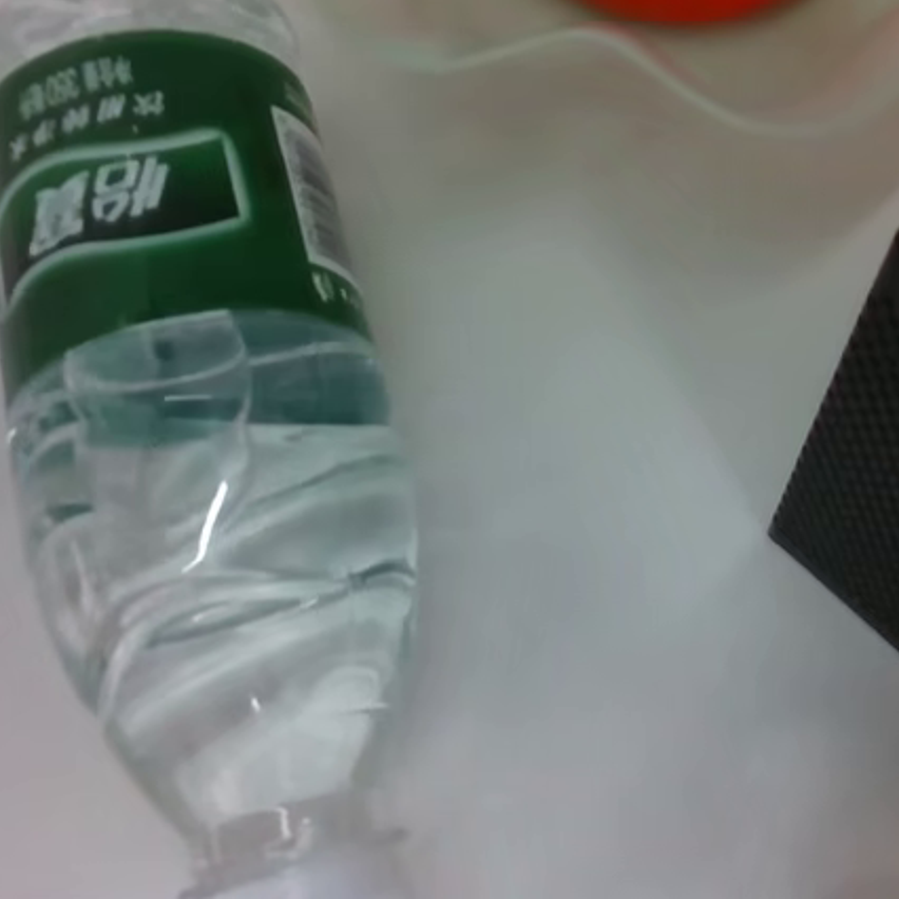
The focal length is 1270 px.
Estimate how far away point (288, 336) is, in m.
0.199
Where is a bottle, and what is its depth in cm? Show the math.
Pixel: (209, 471)
Edge pixels: (11, 448), (382, 388)
Size in pixels = √((382 − 11)² + (448 − 388)²) = 376 px
Real size ≈ 5.7 cm
Distance from the camera = focal length × real size ÷ size in pixels = 1270 × 5.7 ÷ 376 = 19.3 cm
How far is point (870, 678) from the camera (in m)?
0.228
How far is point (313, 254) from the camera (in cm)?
21.0
